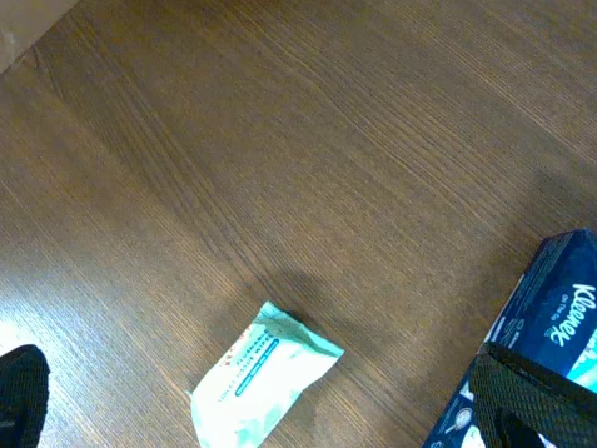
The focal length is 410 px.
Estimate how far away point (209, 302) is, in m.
0.349
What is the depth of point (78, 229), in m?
0.376
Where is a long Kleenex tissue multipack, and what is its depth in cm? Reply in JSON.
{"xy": [583, 320], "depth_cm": 25.8}
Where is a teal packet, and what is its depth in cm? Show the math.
Location: (278, 358)
Edges: (223, 357), (287, 410)
Size in the image = √((287 - 223)² + (410 - 357)²) = 83 px
Actual size ≈ 6.1 cm
Distance from the camera = focal length × actual size / size in the image = 410 × 6.1 / 83 = 30.1 cm
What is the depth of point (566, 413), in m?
0.063
